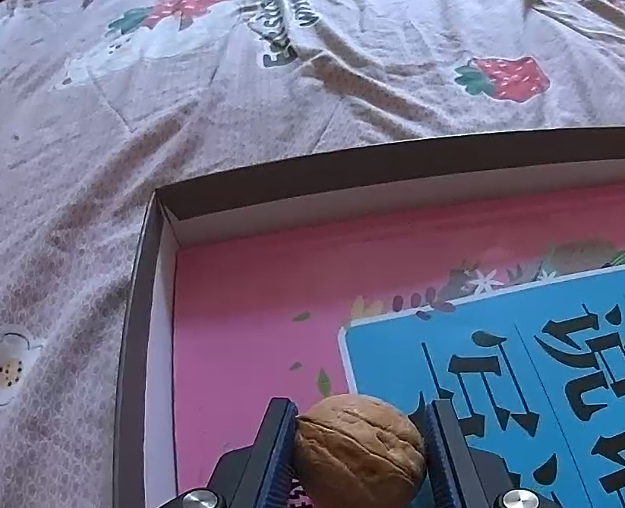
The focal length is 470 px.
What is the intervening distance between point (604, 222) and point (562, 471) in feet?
0.377

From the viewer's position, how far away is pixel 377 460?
9.7 centimetres

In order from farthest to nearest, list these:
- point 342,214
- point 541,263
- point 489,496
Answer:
point 342,214 > point 541,263 > point 489,496

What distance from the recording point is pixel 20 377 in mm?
148

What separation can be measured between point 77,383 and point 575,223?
20.6cm

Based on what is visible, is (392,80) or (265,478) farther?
(392,80)

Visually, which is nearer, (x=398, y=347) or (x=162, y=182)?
(x=398, y=347)

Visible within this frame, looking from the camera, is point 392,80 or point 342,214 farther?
point 392,80

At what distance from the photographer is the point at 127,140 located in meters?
0.236

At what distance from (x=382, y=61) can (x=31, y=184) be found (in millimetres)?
220

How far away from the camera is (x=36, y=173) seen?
9.10 inches

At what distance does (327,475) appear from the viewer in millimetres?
100

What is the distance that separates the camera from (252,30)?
321 millimetres

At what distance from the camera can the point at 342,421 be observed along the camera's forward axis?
0.344 feet

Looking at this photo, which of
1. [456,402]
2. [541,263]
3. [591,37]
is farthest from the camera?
[591,37]

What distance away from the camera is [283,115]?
24.6cm

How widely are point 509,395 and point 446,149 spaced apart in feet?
0.330

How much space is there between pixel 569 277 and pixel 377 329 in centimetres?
7.7

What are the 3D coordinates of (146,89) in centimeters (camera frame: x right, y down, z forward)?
(-10.8, -10.6, 27.7)

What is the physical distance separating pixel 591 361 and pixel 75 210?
0.223 meters

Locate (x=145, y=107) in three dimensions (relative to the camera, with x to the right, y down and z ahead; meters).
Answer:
(-0.102, -0.089, 0.262)

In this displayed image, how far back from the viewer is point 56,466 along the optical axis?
0.418ft

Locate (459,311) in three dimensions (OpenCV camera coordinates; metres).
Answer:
(0.050, 0.020, 0.155)
